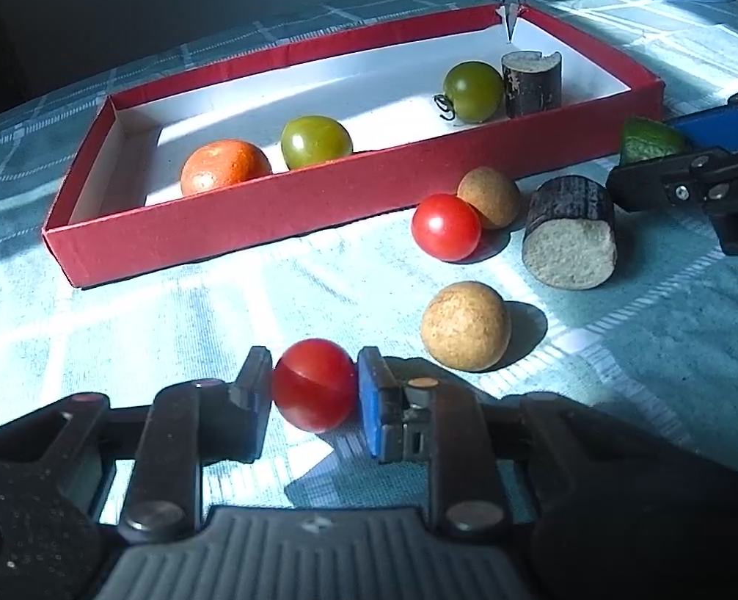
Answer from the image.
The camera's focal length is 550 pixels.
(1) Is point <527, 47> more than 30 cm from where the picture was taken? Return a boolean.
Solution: True
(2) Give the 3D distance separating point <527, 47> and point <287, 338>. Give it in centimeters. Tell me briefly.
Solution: Best guess: 30.6 cm.
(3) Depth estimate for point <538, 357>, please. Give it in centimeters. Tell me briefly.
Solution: It's roughly 17.2 cm from the lens.
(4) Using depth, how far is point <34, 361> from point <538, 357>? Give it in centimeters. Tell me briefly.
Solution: Roughly 19.7 cm.
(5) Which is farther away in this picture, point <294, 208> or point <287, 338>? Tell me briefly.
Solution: Point <294, 208> is more distant.
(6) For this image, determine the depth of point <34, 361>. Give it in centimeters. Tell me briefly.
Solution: Looks like 19.9 cm.
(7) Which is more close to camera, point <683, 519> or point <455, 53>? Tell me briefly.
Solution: Point <683, 519> is nearer.
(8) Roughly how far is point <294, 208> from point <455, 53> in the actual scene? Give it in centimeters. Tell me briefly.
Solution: They're about 23.1 cm apart.
